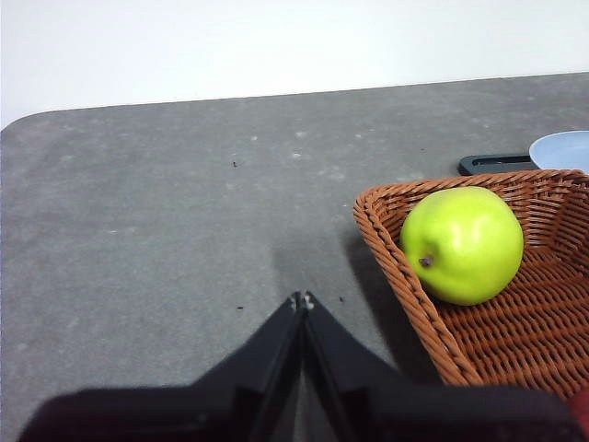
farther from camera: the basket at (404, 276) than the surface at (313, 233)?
no
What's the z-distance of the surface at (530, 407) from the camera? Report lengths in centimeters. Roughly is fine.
5 centimeters
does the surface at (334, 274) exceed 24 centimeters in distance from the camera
yes
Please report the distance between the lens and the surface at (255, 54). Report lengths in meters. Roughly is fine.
0.69 meters
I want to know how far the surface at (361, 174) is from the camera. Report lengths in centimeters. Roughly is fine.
47 centimeters
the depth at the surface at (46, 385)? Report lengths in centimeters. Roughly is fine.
25 centimeters
